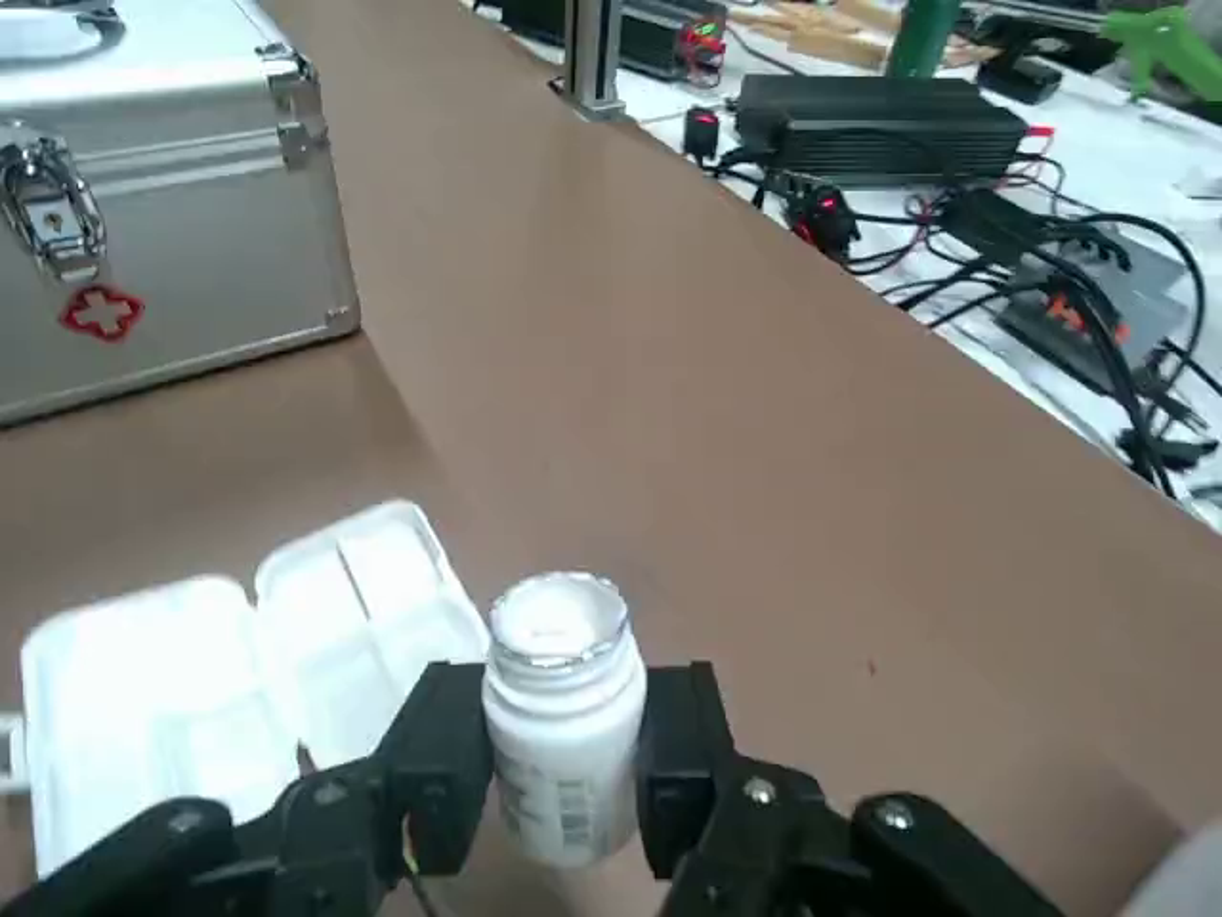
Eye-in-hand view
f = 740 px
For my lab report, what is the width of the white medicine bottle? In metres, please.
0.025 meters
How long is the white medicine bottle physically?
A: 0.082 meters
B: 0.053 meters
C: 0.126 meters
B
